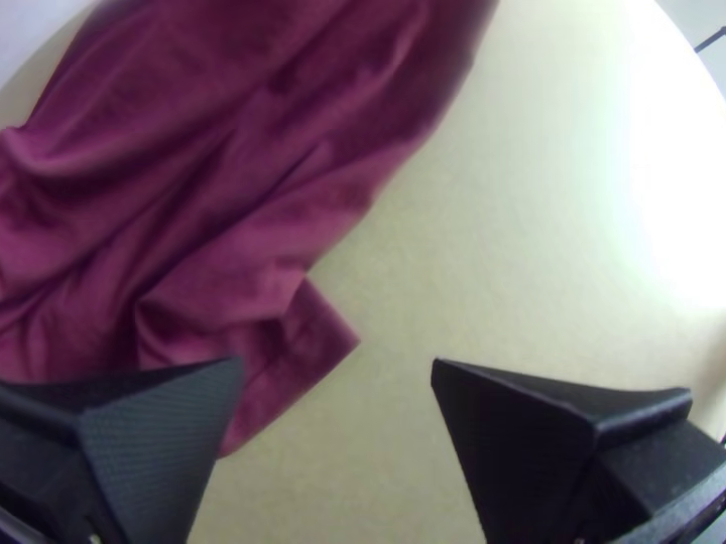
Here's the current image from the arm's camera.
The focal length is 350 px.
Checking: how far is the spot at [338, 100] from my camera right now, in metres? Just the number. 0.158
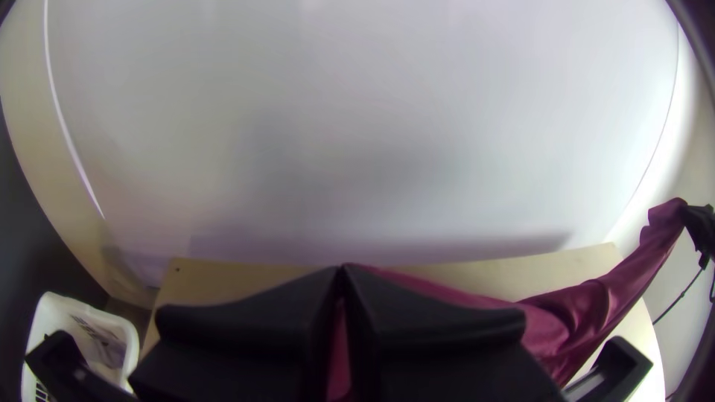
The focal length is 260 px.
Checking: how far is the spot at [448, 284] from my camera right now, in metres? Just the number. 0.394
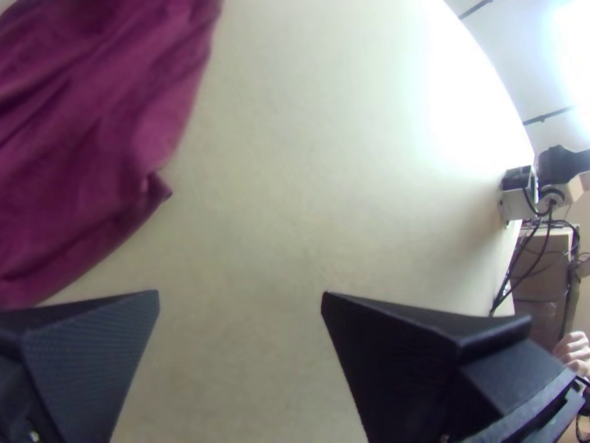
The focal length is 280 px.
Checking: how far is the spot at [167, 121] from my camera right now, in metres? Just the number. 0.173
